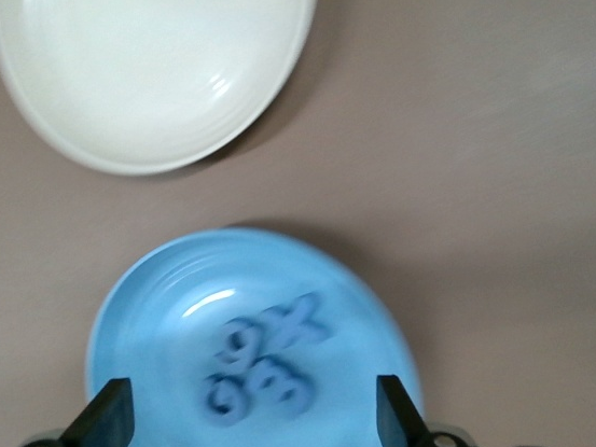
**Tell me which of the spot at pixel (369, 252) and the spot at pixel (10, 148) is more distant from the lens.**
The spot at pixel (10, 148).

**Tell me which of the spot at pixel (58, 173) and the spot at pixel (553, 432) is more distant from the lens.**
The spot at pixel (58, 173).

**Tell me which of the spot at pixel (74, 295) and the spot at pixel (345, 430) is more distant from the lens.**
The spot at pixel (74, 295).

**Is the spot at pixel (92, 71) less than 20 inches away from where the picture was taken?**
Yes.

